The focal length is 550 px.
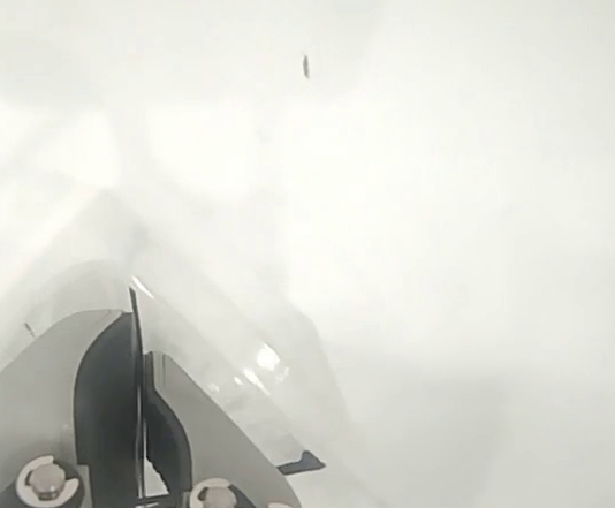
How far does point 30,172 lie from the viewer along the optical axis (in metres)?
0.102

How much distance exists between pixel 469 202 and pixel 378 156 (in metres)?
0.025

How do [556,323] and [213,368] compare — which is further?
[556,323]

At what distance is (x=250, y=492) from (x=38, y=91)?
8.0 centimetres

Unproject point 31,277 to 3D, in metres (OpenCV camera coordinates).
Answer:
(-0.057, 0.003, 0.108)

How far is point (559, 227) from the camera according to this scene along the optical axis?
0.148 m

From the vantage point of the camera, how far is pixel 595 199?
149 mm

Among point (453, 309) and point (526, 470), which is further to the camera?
point (526, 470)

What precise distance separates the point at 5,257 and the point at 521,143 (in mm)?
111

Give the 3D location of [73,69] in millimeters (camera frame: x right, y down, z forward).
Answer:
(-41, -34, 100)

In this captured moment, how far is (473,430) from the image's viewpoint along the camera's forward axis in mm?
165

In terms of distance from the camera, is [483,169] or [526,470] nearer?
[483,169]

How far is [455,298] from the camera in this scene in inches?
5.74

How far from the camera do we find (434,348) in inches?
5.89

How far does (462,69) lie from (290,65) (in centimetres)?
3.4

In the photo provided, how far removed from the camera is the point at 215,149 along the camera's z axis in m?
0.114

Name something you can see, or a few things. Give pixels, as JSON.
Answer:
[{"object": "clear plastic fixture", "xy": [336, 497]}, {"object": "thin black zip tie", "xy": [135, 325]}]

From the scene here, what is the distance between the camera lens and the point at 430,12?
0.120 meters
